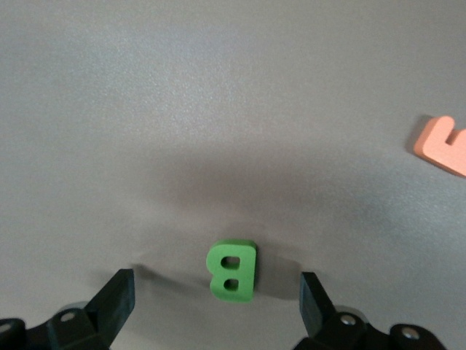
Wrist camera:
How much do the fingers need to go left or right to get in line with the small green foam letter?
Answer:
Should be 0.008 metres right.
